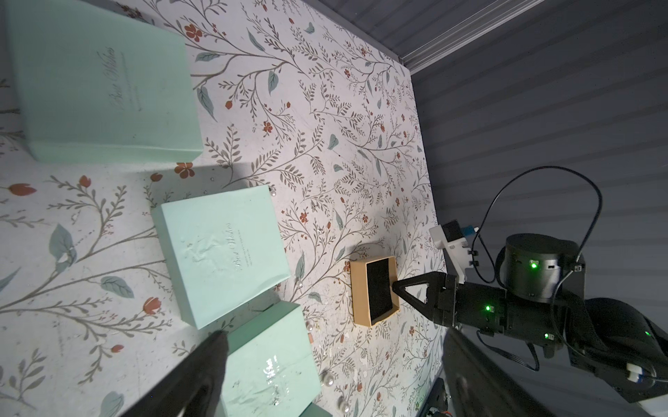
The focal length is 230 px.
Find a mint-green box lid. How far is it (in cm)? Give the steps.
Pixel: (219, 235)
Endpoints: (208, 195), (239, 306)
Apparent span = sqrt((239 - 208)^2 + (306 - 195)^2) = 115 px
Physical span: about 9.1 cm
Distance = focal length * physical span / apparent span = 230 * 9.1 / 115 = 18.2 cm
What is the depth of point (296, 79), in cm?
33.2
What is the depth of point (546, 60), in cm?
50.5
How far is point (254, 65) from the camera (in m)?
0.284
